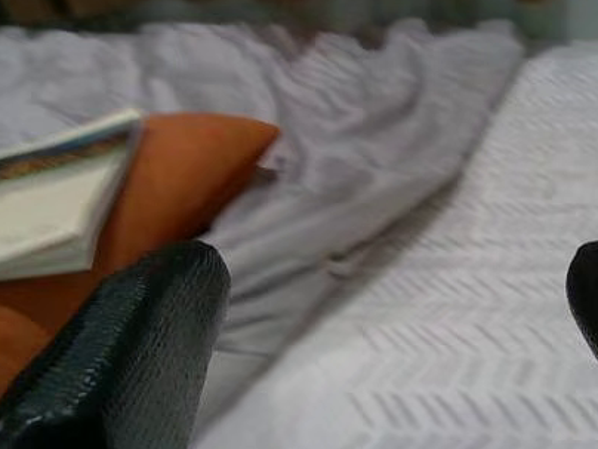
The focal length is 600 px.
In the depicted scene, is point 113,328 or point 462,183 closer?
point 113,328

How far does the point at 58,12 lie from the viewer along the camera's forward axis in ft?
3.903

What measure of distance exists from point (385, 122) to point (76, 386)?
0.694 meters

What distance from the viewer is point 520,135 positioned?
2.421 ft

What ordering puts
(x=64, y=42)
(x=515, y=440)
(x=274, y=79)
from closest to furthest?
(x=515, y=440), (x=274, y=79), (x=64, y=42)

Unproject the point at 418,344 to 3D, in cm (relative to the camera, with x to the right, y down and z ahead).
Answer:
(9.5, 9.6, 46.9)

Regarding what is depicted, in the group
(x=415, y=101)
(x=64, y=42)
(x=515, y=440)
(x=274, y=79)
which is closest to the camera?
(x=515, y=440)

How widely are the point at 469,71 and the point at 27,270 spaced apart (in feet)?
2.215

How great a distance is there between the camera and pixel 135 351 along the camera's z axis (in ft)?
0.225

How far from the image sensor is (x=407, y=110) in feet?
2.513

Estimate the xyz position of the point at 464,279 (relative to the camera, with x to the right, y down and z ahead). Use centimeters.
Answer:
(14.9, 5.0, 52.7)

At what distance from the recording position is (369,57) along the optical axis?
0.981 m

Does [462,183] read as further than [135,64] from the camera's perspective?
No

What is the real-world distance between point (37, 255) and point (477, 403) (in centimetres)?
30.2

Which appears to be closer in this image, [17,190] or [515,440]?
[515,440]

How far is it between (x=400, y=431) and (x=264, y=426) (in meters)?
0.097

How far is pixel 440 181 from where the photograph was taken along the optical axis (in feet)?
1.992

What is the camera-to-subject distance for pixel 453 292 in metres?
0.514

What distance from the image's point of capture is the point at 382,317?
0.503 m

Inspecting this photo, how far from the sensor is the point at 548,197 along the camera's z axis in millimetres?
612

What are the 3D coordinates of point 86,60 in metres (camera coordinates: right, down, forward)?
(-0.372, -0.290, 1.099)

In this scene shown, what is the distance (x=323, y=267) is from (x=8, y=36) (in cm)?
102.4

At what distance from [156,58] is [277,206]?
0.687 meters
